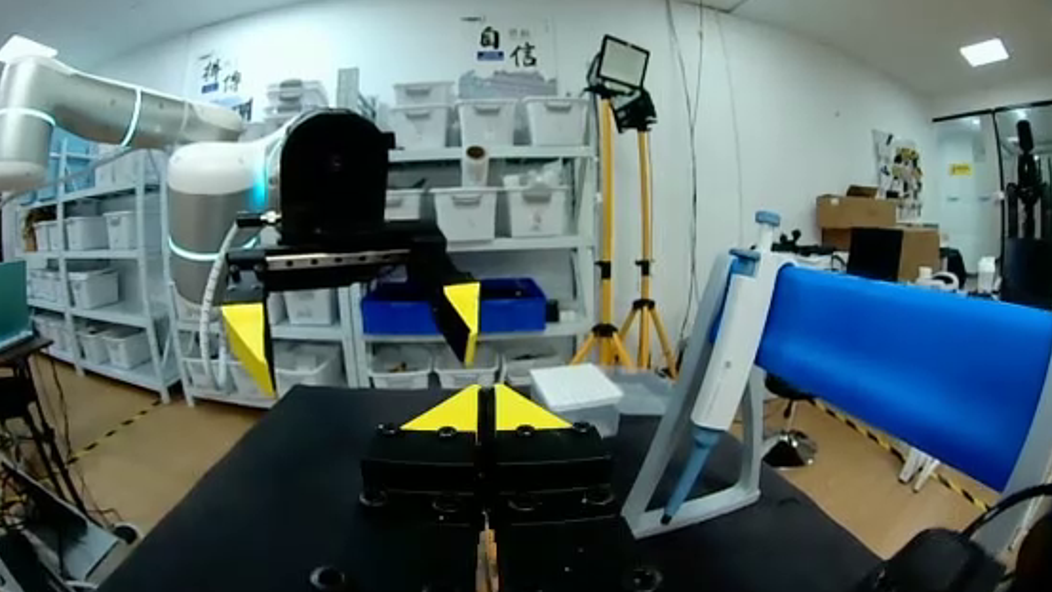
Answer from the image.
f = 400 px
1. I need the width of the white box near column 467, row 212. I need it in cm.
25.6 centimetres
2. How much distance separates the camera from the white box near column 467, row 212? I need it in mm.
1724 millimetres
